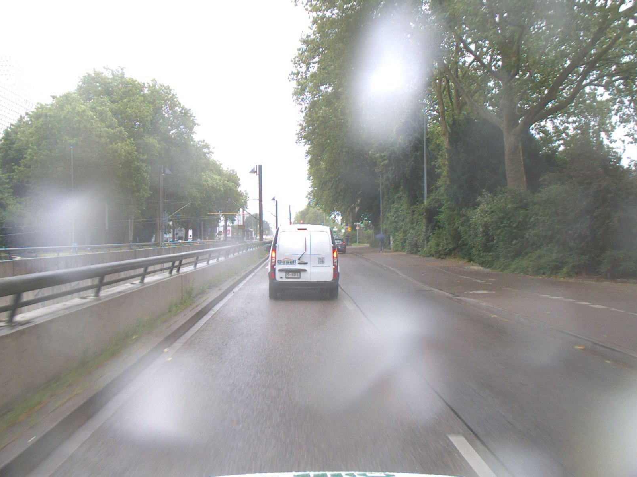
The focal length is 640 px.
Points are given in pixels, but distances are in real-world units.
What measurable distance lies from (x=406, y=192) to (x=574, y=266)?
3340 cm

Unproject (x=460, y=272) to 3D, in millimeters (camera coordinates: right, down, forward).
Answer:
(5849, 1337, 26664)

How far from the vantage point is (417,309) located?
13.9 metres

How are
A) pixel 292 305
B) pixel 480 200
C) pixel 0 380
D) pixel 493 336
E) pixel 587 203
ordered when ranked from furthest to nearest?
1. pixel 480 200
2. pixel 587 203
3. pixel 292 305
4. pixel 493 336
5. pixel 0 380

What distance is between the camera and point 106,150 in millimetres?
68289

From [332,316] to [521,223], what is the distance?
1607 centimetres

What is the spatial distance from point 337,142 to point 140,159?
2783 cm

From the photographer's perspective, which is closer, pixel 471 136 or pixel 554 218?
pixel 554 218

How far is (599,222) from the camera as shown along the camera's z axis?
21.0m

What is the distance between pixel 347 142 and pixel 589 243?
148 ft

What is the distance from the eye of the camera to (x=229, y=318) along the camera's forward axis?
39.3ft

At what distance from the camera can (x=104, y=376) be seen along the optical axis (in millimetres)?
6301

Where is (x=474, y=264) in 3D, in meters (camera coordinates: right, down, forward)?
(7.53, 1.20, 31.07)

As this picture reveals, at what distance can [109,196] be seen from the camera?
7714 cm

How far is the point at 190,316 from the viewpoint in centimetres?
1124

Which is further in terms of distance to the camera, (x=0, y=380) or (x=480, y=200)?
(x=480, y=200)

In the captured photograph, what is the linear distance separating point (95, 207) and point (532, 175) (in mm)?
50953

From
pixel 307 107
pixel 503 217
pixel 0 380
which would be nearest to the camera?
pixel 0 380

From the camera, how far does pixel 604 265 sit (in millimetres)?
20790

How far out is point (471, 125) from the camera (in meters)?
32.7

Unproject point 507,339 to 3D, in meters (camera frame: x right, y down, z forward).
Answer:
(2.92, 1.49, 9.99)

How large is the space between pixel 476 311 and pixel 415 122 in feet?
133

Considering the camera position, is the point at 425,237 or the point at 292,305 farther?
the point at 425,237
